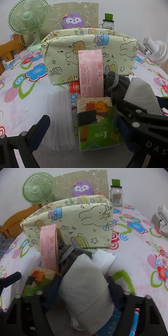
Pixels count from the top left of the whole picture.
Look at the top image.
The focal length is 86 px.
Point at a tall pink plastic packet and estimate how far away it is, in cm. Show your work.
Position in the image: (91, 74)
Opposite edges: (79, 74), (103, 73)
Size in the image = √((103 − 79)² + (74 − 73)²) = 24 px
Real size ≈ 3.8 cm
Distance from the camera = focal length × real size / size in the image = 86 × 3.8 / 24 = 13.6 cm
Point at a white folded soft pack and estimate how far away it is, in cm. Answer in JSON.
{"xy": [142, 95], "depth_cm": 10.6}
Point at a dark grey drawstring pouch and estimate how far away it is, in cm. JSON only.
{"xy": [115, 83], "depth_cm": 13.3}
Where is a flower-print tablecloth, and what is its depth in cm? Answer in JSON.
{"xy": [16, 106], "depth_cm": 14.2}
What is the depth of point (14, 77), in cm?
21.3
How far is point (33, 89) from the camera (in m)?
0.174
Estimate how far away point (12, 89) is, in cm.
17.6
